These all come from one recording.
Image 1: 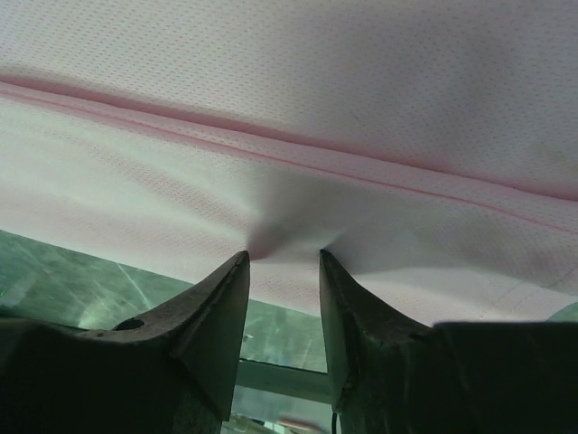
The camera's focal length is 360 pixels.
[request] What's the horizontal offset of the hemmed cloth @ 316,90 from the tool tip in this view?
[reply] right 1.0 centimetres
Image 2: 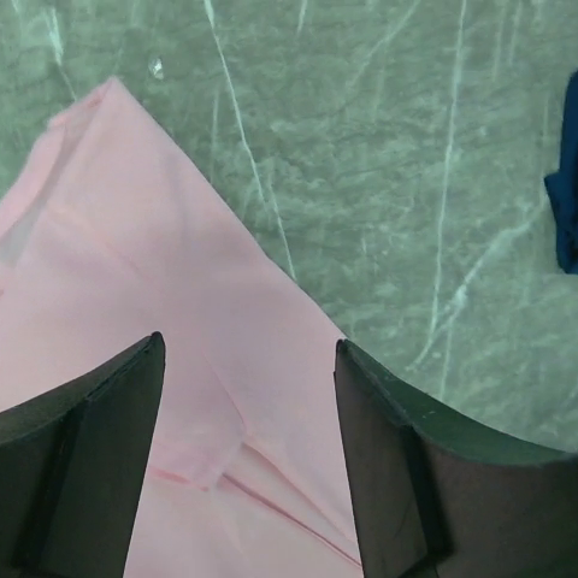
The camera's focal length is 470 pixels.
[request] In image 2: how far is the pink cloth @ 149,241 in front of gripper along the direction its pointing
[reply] 13.1 centimetres
